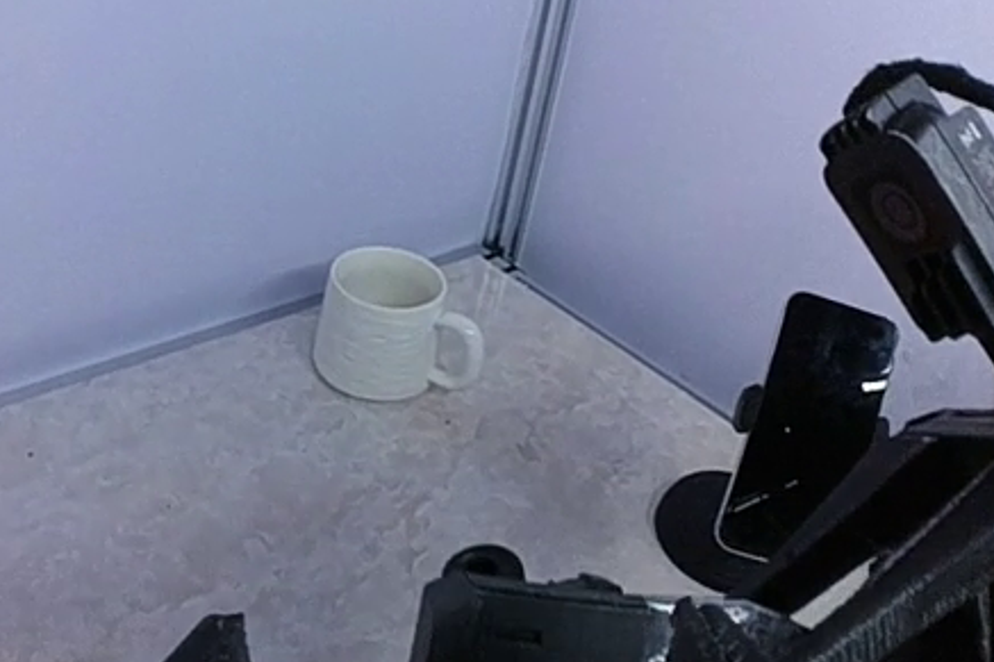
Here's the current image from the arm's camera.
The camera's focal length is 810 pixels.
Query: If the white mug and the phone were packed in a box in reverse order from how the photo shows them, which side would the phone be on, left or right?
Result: left
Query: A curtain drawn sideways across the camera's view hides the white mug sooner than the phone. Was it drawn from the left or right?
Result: left
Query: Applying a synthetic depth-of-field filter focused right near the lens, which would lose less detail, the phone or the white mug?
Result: the phone
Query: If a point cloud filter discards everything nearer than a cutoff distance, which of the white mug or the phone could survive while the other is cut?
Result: the white mug
